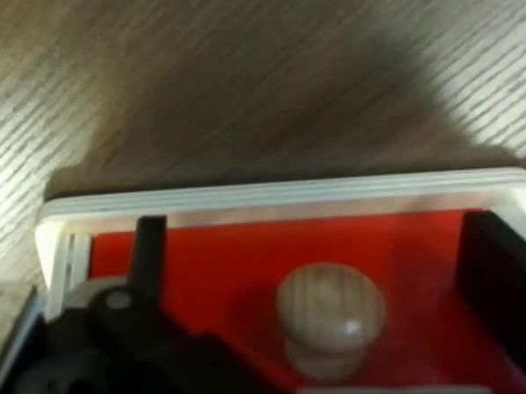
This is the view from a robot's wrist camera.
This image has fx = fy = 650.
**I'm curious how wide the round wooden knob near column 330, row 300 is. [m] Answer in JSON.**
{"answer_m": 0.025}

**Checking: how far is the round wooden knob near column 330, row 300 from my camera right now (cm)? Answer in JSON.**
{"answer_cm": 15.1}

